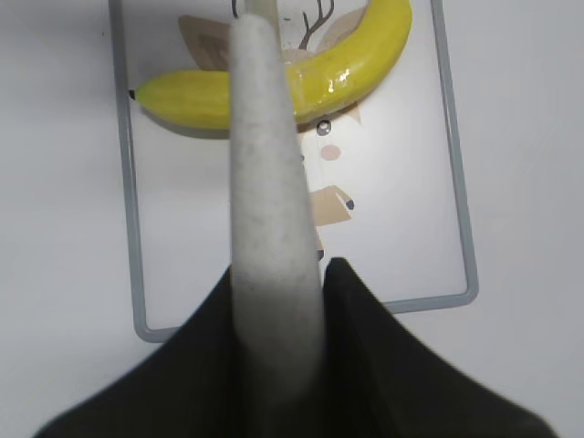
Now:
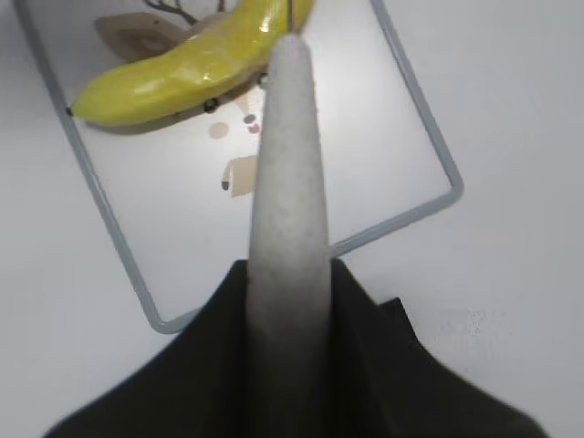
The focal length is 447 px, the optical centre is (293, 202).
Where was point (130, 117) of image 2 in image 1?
[188, 120]
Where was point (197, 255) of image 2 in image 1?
[203, 272]
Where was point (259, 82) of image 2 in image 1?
[318, 127]
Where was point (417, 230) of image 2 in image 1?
[424, 316]
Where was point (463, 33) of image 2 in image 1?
[521, 144]
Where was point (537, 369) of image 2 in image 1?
out of view
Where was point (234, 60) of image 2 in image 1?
[305, 100]
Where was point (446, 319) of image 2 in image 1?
hidden
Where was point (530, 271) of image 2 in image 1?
[520, 391]
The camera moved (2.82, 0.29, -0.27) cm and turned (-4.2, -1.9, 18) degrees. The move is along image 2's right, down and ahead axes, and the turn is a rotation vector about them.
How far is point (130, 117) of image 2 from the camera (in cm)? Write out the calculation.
Same point in image 1: (188, 120)
Lens distortion: small
With the camera's turn undone = (188, 120) rotated by (4.2, 1.9, -18) degrees = (177, 122)
Parallax in x = 177 − 130 = 47 px
Pixels from centre = 177 − 293 = -116 px
Depth = (focal length × move right − pixels from centre × move ahead) ÷ parallax = (447 × 2.82 − (-116) × (-0.27)) ÷ 47 = (1260.54 − 31.32) ÷ 47 = 1229.22 ÷ 47 = 26.2 cm
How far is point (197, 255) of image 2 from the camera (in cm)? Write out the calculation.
Same point in image 1: (203, 272)
Lens distortion: small
With the camera's turn undone = (203, 272) rotated by (4.2, 1.9, -18) degrees = (239, 261)
Parallax in x = 239 − 197 = 42 px
Pixels from centre = 239 − 293 = -54 px
Depth = (focal length × move right − pixels from centre × move ahead) ÷ parallax = (447 × 2.82 − (-54) × (-0.27)) ÷ 42 = (1260.54 − 14.58) ÷ 42 = 1245.96 ÷ 42 = 29.7 cm
